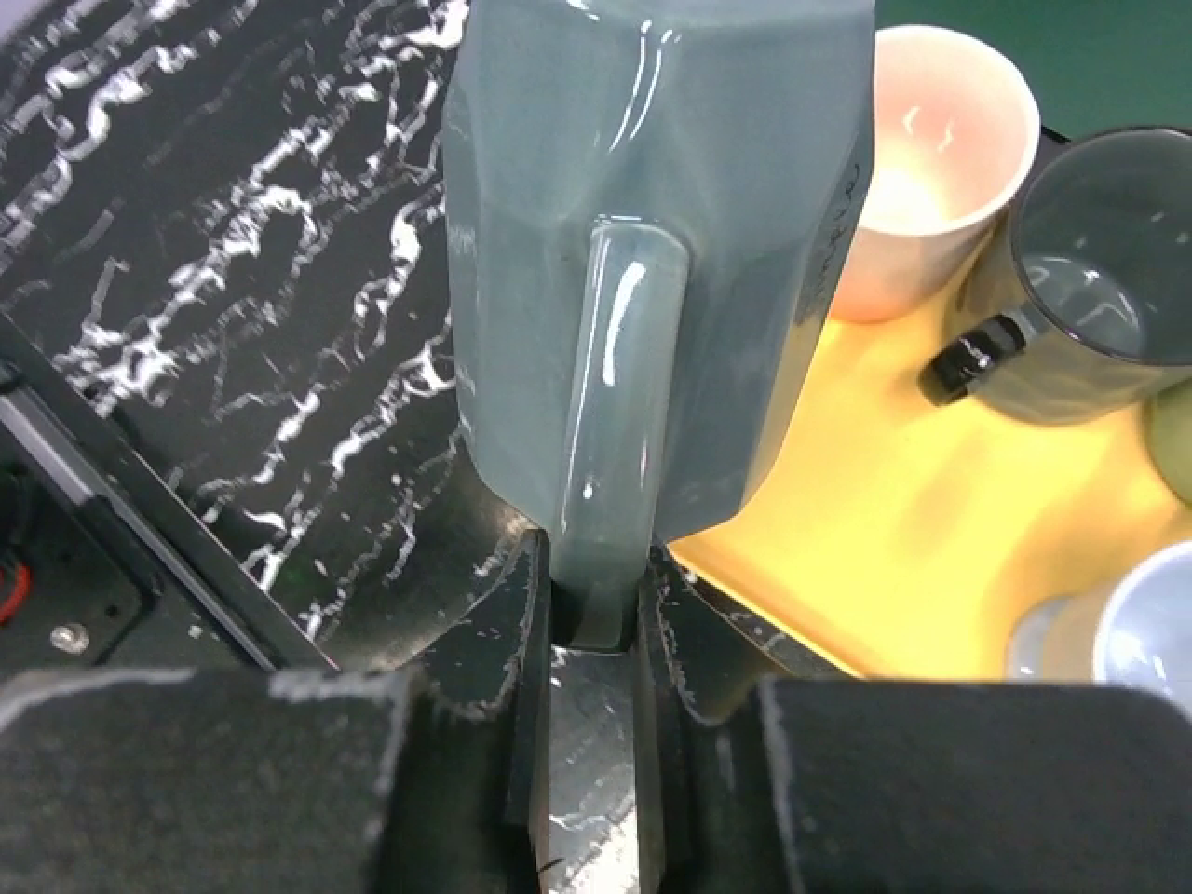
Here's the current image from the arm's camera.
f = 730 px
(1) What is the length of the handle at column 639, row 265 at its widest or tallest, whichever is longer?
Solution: Maybe 6.9 centimetres.
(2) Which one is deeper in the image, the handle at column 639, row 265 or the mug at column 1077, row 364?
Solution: That's the mug.
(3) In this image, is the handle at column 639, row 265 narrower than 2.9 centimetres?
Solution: yes
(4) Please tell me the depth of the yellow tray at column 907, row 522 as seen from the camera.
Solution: 31.3 centimetres, roughly.
